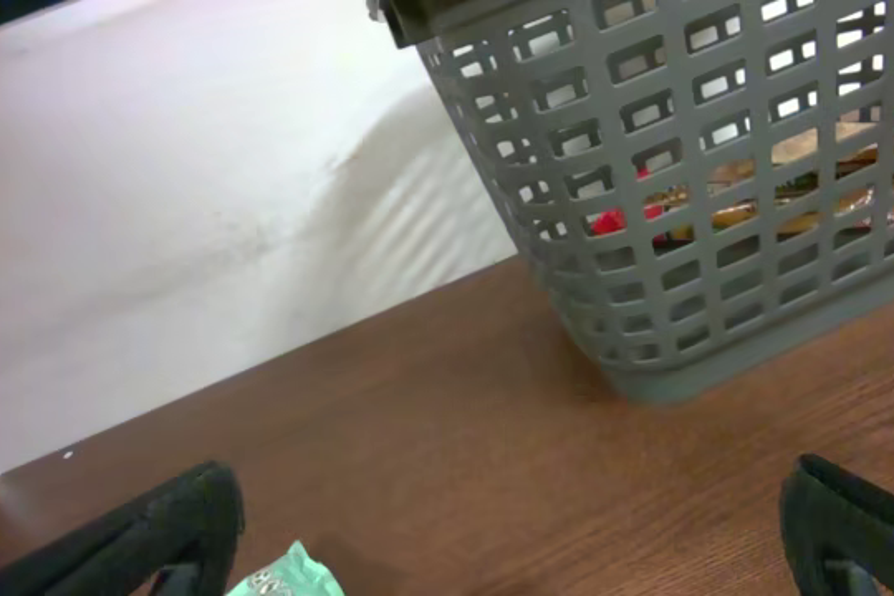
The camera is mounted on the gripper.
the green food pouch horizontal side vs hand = Left
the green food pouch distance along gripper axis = 13.4 centimetres
